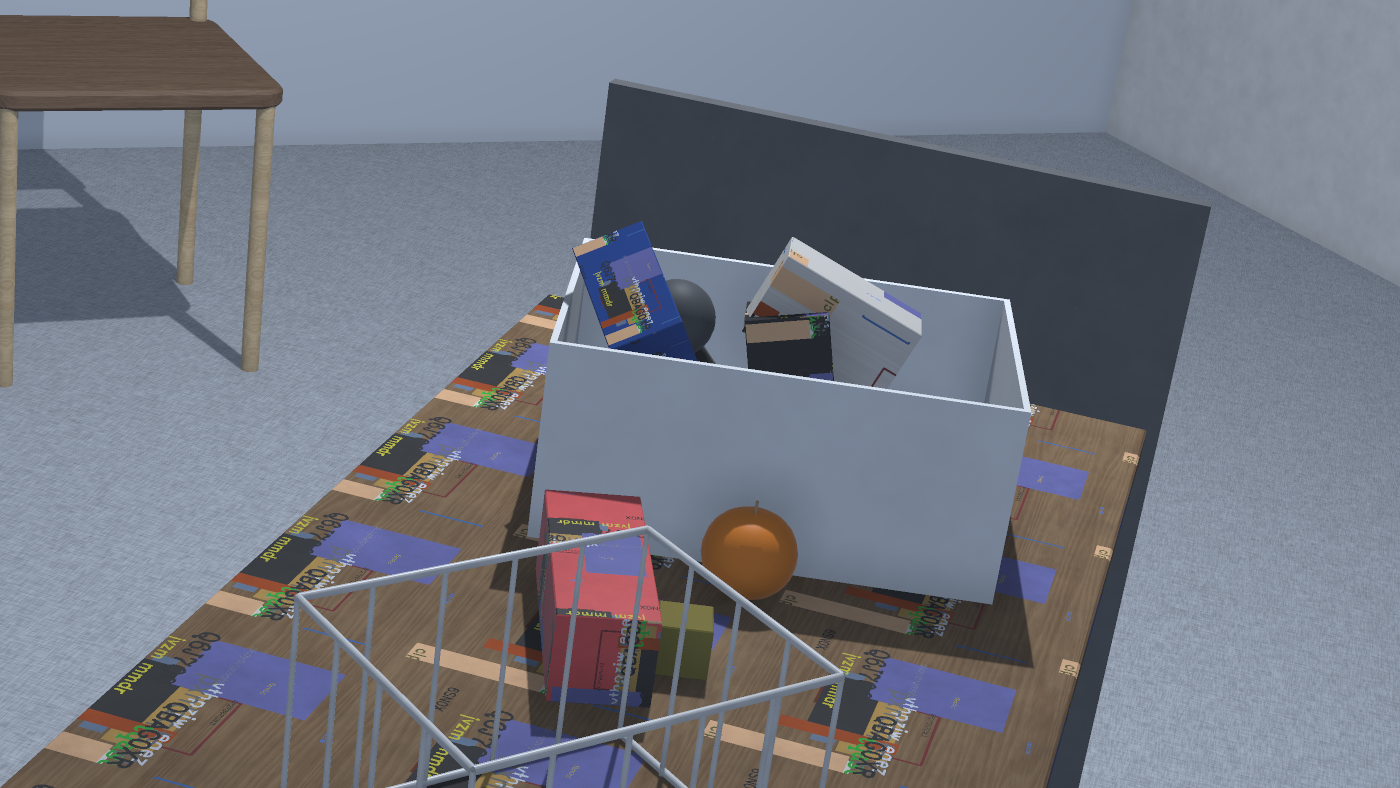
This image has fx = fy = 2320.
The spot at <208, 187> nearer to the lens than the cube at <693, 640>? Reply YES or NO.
NO
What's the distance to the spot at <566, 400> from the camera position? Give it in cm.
I'd say 183 centimetres.
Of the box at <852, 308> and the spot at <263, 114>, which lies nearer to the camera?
The box at <852, 308> is in front.
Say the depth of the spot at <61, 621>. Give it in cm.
About 287 centimetres from the camera.
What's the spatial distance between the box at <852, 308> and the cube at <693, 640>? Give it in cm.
I get 35 centimetres.
